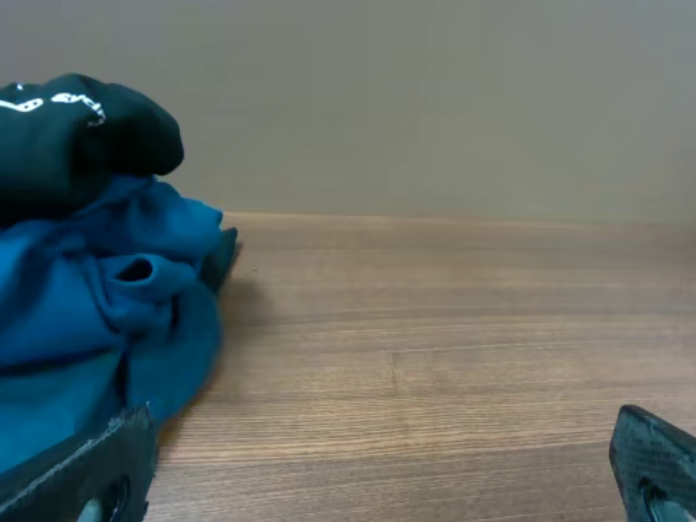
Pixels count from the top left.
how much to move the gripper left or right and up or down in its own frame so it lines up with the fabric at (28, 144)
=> left: 182 mm, then up: 22 mm
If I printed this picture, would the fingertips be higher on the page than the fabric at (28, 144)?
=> no
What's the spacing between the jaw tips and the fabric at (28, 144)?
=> roughly 249 mm
